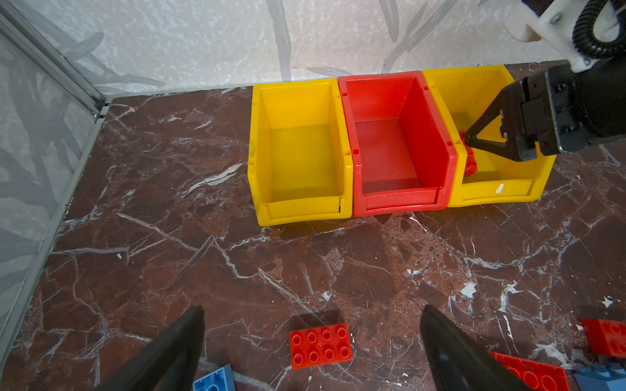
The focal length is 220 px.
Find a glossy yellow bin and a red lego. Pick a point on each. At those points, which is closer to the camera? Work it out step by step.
Glossy yellow bin: at (464, 88), depth ≈ 33.4 cm
Red lego: at (320, 345), depth ≈ 23.1 cm
Compare the depths: 23.1 < 33.4
Closer: red lego
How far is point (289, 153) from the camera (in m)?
0.352
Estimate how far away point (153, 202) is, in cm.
32.8
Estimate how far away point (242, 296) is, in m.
0.271
